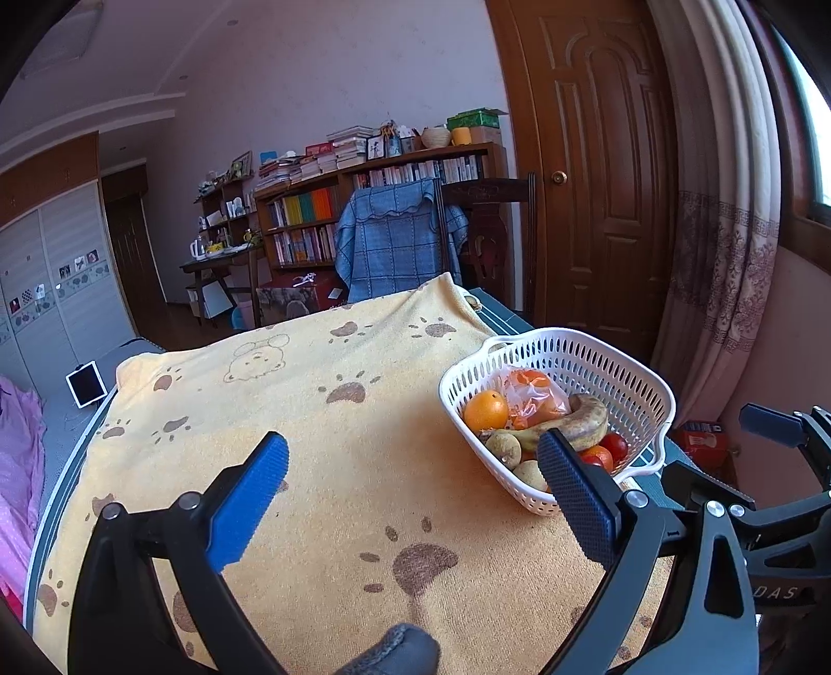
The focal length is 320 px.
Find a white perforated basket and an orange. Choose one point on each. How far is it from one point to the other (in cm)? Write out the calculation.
White perforated basket: at (575, 359), depth ~ 28.6 cm
Orange: at (486, 411), depth ~ 23.8 cm
Offset across the image ~ 11.0 cm
Depth offset = 28.6 - 23.8 = 4.8 cm
Total distance = sqrt(offset across the image**2 + depth offset**2) = sqrt(11.0**2 + 4.8**2) = 12.0 cm
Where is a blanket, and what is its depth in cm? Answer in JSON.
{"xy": [388, 523], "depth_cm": 21.5}
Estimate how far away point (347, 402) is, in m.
0.338
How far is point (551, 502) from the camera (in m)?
0.146
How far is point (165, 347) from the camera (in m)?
2.508
